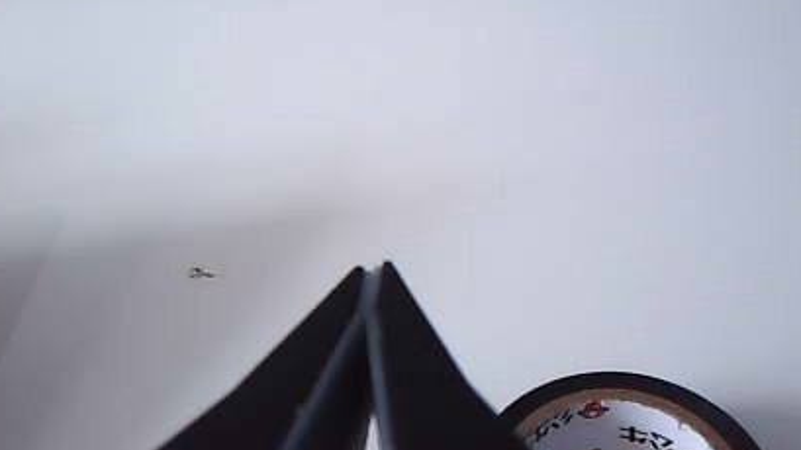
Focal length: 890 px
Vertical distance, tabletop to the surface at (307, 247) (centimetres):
0
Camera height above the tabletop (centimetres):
19
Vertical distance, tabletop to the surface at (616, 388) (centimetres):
2
